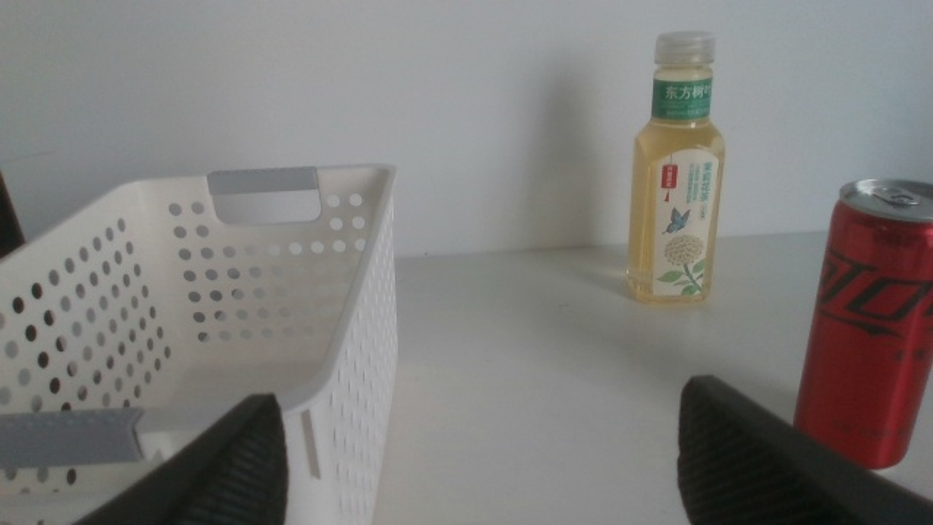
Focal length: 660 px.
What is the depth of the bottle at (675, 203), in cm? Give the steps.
True size ≈ 19.9 cm
Edges: (669, 302), (687, 33)
Size in pixels = √((687 - 669)² + (302 - 33)²) = 270 px
Distance = focal length × true size / size in pixels = 660 × 19.9 / 270 = 48.6 cm
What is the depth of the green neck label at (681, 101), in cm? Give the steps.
True size ≈ 2.5 cm
Edges: (681, 82), (681, 118)
Size in pixels = 118 - 82 = 36 px
Distance = focal length × true size / size in pixels = 660 × 2.5 / 36 = 45.8 cm
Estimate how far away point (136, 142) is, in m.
0.576
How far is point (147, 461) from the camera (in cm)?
20.1
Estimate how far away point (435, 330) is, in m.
0.504
